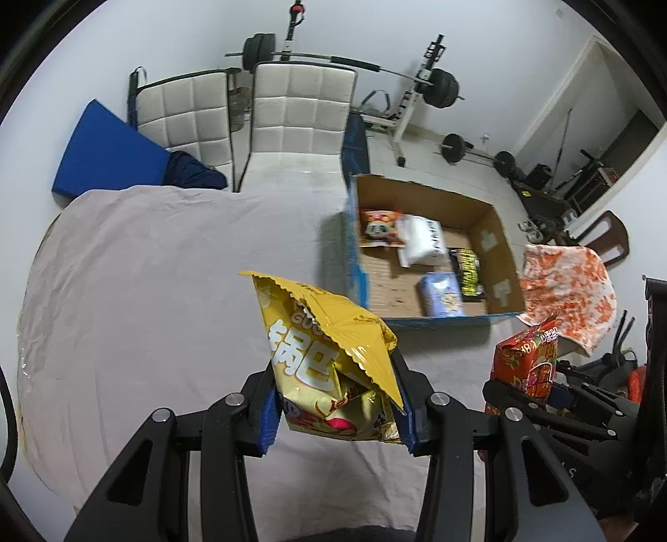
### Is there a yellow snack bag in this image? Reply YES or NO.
YES.

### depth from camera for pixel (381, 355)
90 mm.

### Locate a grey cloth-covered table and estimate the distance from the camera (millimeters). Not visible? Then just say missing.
(146, 271), 373 mm

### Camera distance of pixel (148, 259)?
382 mm.

